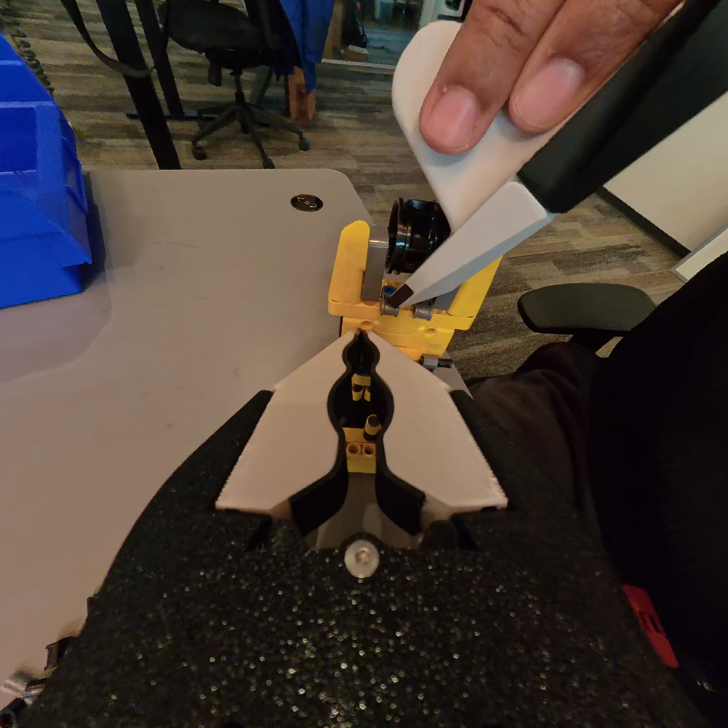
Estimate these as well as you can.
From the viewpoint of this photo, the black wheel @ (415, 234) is 5in away.
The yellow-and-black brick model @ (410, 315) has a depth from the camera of 6in.
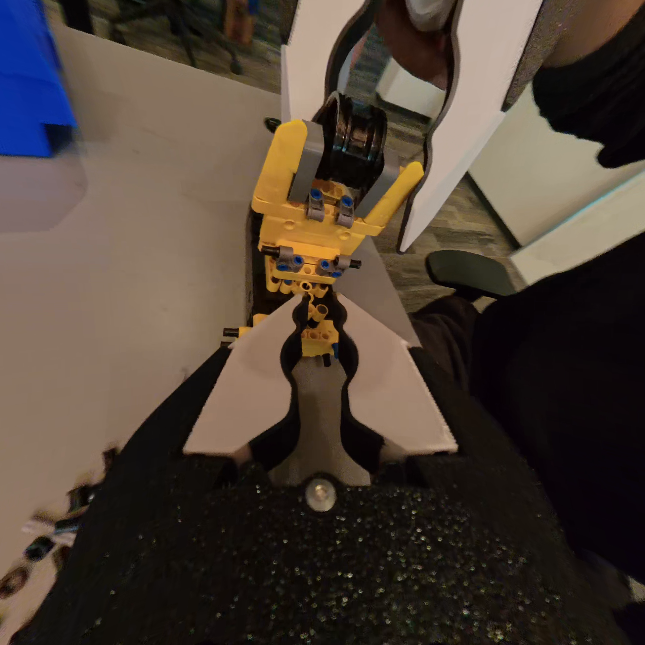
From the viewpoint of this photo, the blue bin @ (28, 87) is 6in away.
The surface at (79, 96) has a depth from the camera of 9in.
